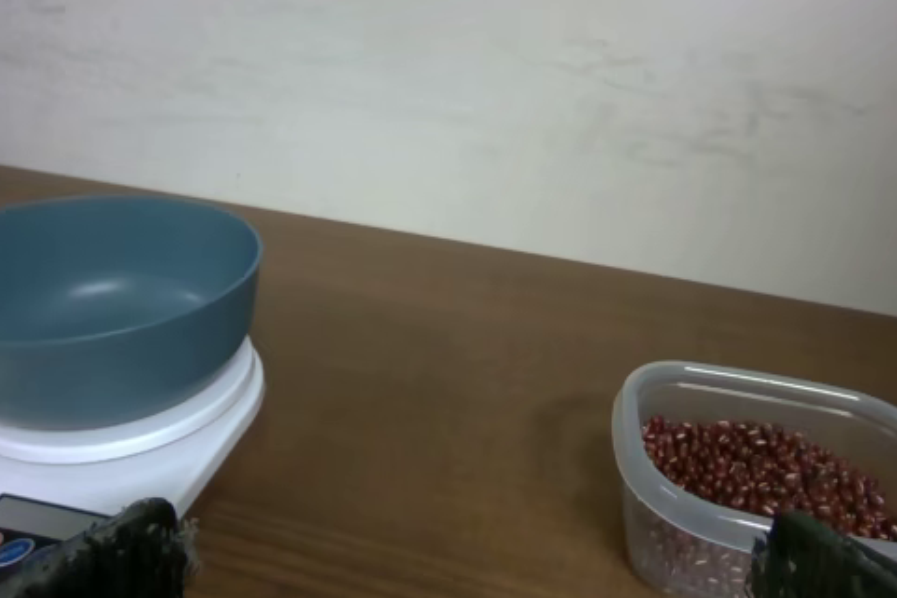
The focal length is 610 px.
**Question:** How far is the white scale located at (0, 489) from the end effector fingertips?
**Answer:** 28.3 centimetres

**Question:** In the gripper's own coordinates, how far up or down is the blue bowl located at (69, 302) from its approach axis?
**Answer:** Down: 7.4 centimetres

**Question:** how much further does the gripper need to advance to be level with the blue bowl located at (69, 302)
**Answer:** 26.2 centimetres

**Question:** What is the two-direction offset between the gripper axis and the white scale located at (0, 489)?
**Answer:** Left: 21.8 centimetres; down: 11.4 centimetres

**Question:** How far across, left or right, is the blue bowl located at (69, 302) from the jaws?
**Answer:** Left: 25.0 centimetres

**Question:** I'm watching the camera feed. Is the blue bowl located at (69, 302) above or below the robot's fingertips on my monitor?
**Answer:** Above

